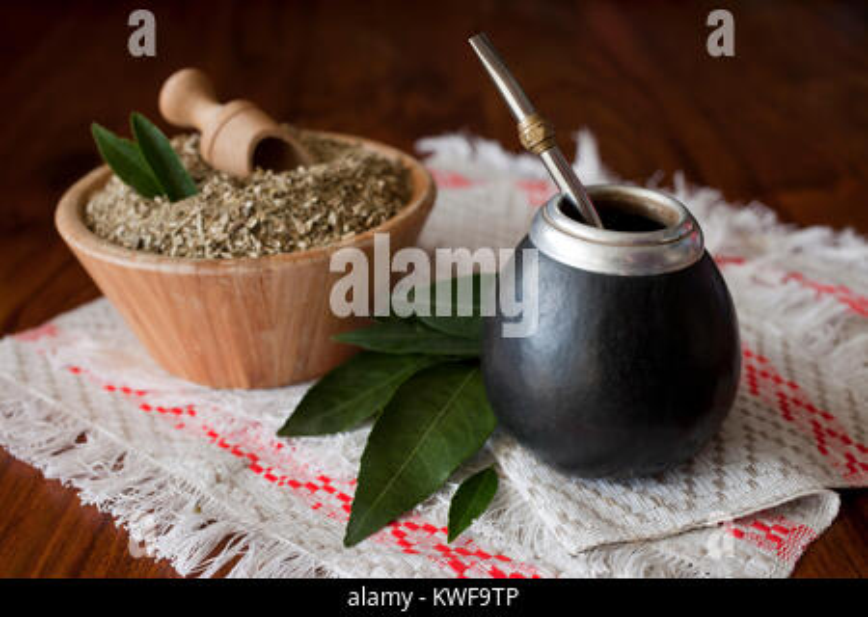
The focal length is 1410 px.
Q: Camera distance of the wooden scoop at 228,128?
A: 0.574 m
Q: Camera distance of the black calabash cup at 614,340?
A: 0.449 m
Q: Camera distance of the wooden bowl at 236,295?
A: 0.522 m
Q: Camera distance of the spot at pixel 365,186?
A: 0.565 m
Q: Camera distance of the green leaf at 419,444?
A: 0.493 m
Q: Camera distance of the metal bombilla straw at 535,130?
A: 0.467 m
